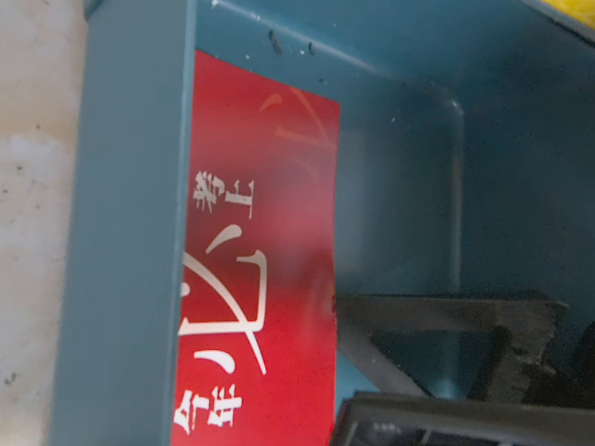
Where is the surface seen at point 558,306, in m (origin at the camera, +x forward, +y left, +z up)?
(0.171, -0.079, -0.024)

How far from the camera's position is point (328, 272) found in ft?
0.539

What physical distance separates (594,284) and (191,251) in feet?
0.456

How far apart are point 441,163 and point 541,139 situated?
34 millimetres

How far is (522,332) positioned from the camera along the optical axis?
0.167 metres

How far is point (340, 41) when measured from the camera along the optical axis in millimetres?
164

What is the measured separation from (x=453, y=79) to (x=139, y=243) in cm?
14.9

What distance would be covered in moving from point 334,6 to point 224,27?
1.25 inches

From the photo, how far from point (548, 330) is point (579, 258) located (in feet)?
0.114

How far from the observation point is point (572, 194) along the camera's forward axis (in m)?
0.191

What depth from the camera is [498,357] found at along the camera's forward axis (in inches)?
6.67

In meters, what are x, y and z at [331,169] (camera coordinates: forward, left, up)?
(0.166, -0.010, 0.017)

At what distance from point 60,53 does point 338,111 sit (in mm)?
90

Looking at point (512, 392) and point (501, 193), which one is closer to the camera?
point (512, 392)

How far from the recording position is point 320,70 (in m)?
0.163

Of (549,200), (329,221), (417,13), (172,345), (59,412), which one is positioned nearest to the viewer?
(172,345)

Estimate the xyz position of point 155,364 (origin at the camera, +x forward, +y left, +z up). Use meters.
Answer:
(0.080, 0.024, -0.022)

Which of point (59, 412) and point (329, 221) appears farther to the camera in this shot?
point (329, 221)

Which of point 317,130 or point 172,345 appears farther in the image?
point 317,130

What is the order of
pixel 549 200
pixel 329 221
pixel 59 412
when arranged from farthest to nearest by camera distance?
pixel 549 200 > pixel 329 221 > pixel 59 412

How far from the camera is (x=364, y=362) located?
164 millimetres

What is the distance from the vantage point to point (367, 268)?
0.177 m

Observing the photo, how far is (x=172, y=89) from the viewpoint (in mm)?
80
